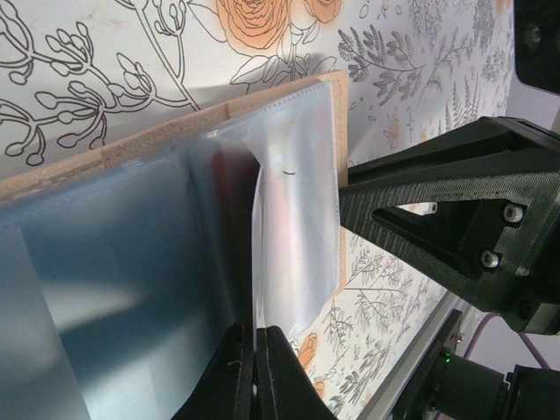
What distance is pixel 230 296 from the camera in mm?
121

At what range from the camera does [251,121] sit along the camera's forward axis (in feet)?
0.367

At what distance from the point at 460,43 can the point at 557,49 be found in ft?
0.556

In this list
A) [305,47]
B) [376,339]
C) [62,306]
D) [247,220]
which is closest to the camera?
[62,306]

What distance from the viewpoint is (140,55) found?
88mm

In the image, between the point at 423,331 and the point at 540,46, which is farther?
the point at 423,331

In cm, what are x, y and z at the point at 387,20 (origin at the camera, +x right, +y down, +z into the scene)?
(5.2, -9.3, 19.0)

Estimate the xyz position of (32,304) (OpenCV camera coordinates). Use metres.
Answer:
(-0.049, 0.019, 0.071)

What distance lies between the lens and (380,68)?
19.4 cm

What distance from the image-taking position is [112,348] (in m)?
0.089

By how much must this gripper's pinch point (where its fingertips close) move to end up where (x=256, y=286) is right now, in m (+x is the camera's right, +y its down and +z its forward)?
(-0.001, -0.010, 0.026)

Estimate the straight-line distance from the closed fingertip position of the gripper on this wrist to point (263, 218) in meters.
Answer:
0.043

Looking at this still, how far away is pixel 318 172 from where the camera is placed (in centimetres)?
14.3

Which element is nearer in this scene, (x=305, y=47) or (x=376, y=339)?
(x=305, y=47)

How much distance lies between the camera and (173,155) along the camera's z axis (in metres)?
0.095

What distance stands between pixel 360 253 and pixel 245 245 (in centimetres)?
11.8

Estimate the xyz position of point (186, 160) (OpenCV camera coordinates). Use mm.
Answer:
(-25, -13, 99)

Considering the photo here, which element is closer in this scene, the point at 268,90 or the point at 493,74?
the point at 268,90

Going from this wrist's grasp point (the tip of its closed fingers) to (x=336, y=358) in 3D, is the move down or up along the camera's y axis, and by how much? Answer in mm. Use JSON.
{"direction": "down", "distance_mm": 53}

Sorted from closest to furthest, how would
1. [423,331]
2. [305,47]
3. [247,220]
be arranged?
[247,220]
[305,47]
[423,331]

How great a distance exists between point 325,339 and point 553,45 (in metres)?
0.163

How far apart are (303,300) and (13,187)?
0.110 m

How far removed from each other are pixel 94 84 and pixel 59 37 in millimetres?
11

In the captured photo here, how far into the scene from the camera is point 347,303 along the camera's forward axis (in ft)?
0.730

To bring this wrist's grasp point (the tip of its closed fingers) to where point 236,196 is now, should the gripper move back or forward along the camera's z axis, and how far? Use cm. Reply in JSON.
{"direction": "forward", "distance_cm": 1.8}

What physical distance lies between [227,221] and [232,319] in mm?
34

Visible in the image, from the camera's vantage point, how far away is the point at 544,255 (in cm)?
15.1
